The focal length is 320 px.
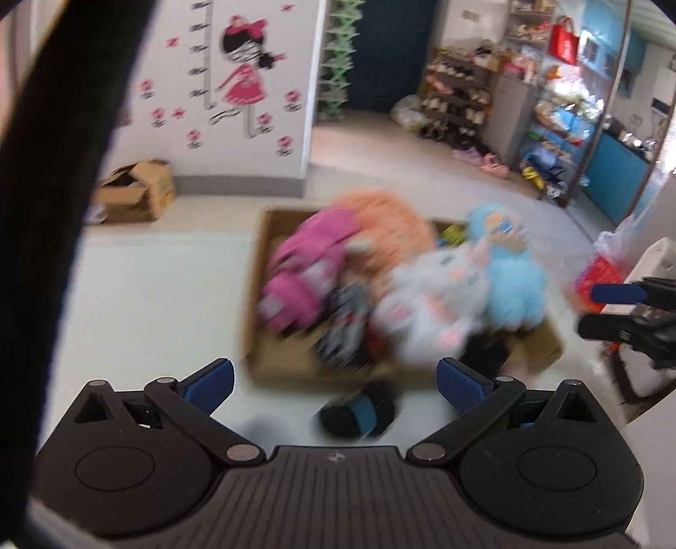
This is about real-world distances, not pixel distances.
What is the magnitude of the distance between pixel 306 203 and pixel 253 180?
0.264 m

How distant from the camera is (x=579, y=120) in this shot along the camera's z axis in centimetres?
142.4

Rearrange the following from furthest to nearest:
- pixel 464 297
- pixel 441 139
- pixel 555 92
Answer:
pixel 441 139 > pixel 555 92 > pixel 464 297

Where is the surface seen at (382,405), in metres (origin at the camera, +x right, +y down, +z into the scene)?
(0.035, 0.091, 0.228)

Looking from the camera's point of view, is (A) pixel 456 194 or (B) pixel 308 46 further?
(A) pixel 456 194

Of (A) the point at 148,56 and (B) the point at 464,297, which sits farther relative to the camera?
(A) the point at 148,56

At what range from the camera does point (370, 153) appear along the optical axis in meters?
1.905

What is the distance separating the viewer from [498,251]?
31.6cm

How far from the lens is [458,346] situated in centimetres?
23.7

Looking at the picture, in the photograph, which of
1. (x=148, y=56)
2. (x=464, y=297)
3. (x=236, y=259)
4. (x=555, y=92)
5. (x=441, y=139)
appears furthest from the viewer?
(x=441, y=139)

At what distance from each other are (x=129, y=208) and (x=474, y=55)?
2796mm

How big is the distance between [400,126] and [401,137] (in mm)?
349

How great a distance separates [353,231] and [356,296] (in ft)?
0.255

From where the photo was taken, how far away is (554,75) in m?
1.502

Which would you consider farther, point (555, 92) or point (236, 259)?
point (555, 92)

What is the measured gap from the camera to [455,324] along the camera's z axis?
0.253 metres

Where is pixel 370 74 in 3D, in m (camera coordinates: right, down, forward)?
(0.308, -1.974, 2.415)

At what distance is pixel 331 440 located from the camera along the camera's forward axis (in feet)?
0.781

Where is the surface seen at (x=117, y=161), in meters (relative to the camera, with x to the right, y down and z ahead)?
(-1.061, -0.605, 1.150)

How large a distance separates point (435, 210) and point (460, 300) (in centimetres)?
134.8

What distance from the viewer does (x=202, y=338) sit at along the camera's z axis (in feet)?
0.949

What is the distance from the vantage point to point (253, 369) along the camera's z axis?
0.772 feet
